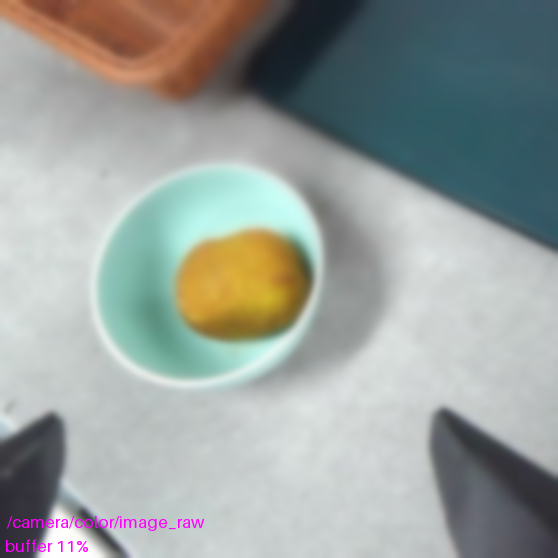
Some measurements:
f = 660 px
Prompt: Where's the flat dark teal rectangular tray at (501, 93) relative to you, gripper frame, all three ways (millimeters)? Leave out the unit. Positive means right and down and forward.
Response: 145, -30, 288

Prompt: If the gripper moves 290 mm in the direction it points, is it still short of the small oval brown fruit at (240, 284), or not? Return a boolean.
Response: false

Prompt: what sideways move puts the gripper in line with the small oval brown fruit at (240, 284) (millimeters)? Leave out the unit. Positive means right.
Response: -4

